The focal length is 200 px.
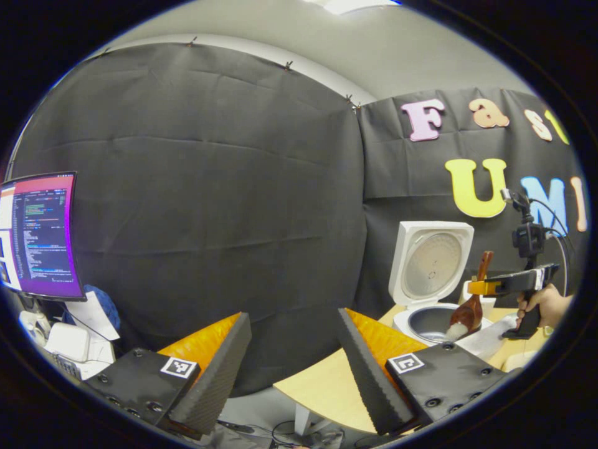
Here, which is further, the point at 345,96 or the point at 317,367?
the point at 345,96

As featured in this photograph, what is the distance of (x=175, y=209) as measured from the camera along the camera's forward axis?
559mm

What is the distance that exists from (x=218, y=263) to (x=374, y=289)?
3.069 ft

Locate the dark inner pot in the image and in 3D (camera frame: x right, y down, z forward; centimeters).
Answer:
(429, 319), at (40.0, 32.1, 43.9)

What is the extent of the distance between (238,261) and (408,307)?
61.9 centimetres

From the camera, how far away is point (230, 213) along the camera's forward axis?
69.2 cm

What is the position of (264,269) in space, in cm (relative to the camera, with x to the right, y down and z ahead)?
(-14.3, 21.4, 79.8)

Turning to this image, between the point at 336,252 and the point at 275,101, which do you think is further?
the point at 336,252

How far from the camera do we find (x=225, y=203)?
0.68m

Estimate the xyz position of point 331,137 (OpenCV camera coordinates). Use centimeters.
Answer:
(20.0, -59.7, 109.2)

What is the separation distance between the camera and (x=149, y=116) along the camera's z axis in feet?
1.47

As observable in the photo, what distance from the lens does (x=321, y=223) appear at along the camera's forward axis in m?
1.01

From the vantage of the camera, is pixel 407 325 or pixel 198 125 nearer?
pixel 407 325

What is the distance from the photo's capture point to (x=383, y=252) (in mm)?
1101

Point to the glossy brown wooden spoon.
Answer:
[469, 312]

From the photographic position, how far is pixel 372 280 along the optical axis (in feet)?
3.71

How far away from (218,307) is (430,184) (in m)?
1.23

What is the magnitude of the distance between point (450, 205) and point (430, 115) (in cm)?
65.7

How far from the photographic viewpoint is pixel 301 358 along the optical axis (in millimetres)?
926
